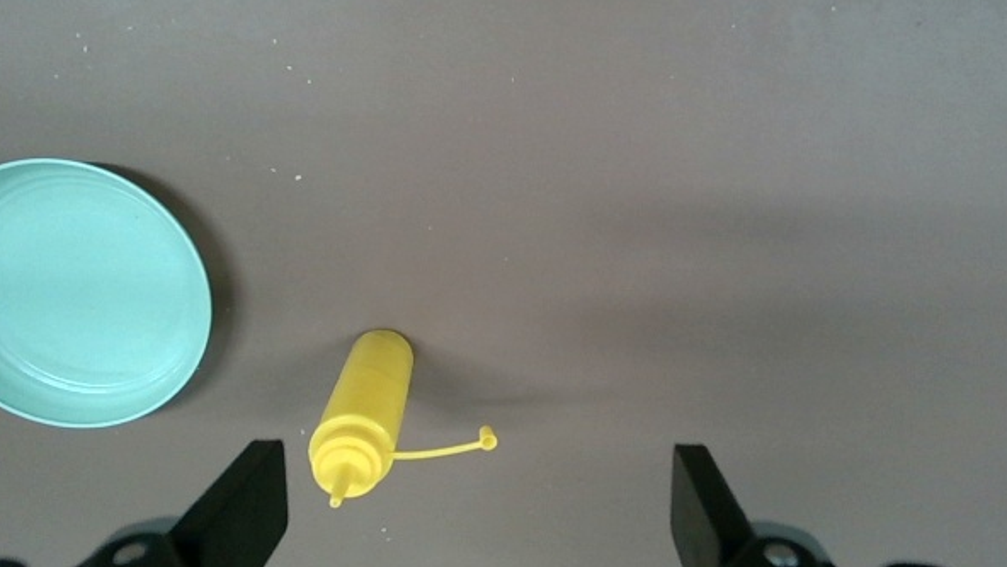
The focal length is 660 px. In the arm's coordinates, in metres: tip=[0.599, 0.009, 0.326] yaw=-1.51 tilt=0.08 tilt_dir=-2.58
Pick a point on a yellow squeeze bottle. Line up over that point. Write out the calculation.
Yellow squeeze bottle: at (352, 441)
Going straight down, the gripper lands at: (493, 219)
Gap right in the image ≈ -0.079 m
Gap up in the image ≈ -0.097 m
Image right, in the arm's axes = (cos(yaw), sin(yaw)) = (cos(-1.51), sin(-1.51)) = (0.061, -0.998)
Image up, in the arm's axes = (-sin(yaw), cos(yaw)) = (0.998, 0.061)
Move = gap right × image right + gap up × image up = -0.079 × (0.061, -0.998) + (-0.097) × (0.998, 0.061) = (-0.102, 0.073) m
Goal = tip + move = (0.599, 0.009) + (-0.102, 0.073) = (0.497, 0.082) m
Length of the move = √((-0.102)² + 0.073²) = 0.125 m
Lined up already (within 0.02 m)? 0.125 ≥ 0.02, so no
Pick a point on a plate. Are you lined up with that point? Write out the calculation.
Plate: at (96, 297)
Going straight down, the gripper lands at: (493, 219)
Gap right in the image ≈ -0.295 m
Gap up in the image ≈ -0.052 m
Image right, in the arm's axes = (cos(yaw), sin(yaw)) = (cos(-1.51), sin(-1.51)) = (0.061, -0.998)
Image up, in the arm's axes = (-sin(yaw), cos(yaw)) = (0.998, 0.061)
Move = gap right × image right + gap up × image up = -0.295 × (0.061, -0.998) + (-0.052) × (0.998, 0.061) = (-0.070, 0.291) m
Goal = tip + move = (0.599, 0.009) + (-0.070, 0.291) = (0.529, 0.300) m
Length of the move = √((-0.070)² + 0.291²) = 0.299 m
Lined up (within 0.02 m)? 0.299 ≥ 0.02, so no
